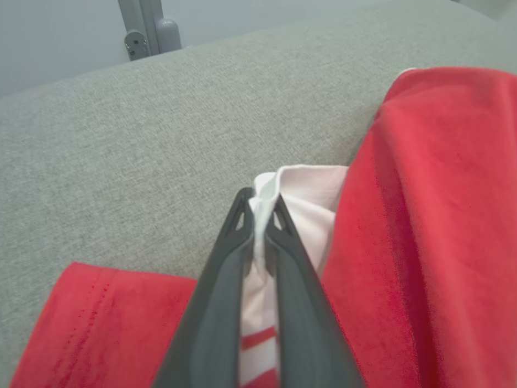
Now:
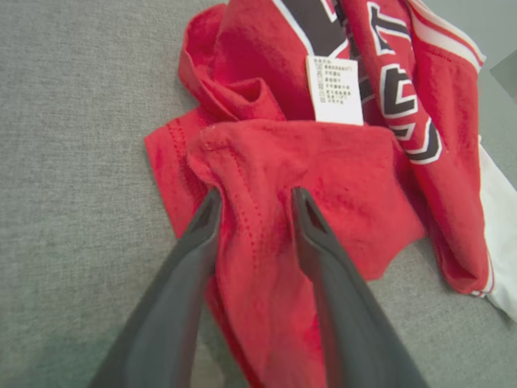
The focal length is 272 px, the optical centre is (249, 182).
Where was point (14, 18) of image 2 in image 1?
out of view
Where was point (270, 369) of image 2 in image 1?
out of view
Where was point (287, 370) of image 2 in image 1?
out of view
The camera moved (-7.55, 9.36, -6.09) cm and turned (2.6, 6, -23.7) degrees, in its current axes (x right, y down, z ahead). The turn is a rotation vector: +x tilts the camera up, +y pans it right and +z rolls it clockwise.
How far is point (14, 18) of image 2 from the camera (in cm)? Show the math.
Match in image 1: out of view, so can't triangulate
Depth by eye ≈ 11.9 cm
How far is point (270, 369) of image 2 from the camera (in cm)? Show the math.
Match in image 1: out of view, so can't triangulate
Depth by eye ≈ 9.7 cm
